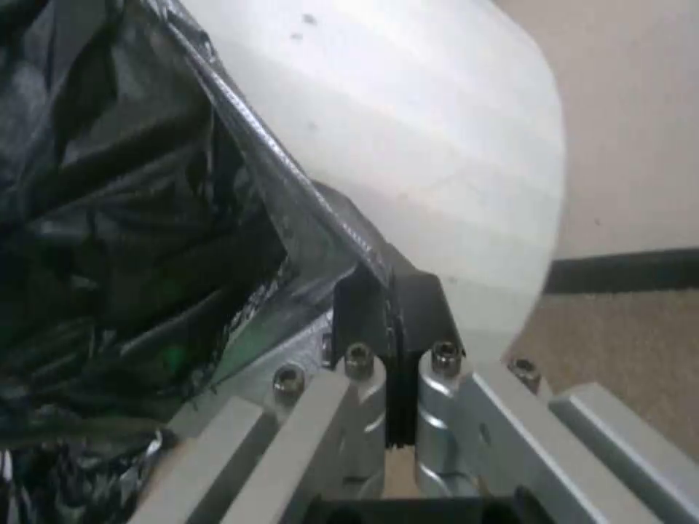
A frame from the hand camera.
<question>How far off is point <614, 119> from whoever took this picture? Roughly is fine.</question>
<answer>It's about 15 in away.</answer>
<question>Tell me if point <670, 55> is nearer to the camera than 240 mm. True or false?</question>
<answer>false</answer>
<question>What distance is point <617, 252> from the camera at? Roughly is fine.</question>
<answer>Depth: 19 in.</answer>
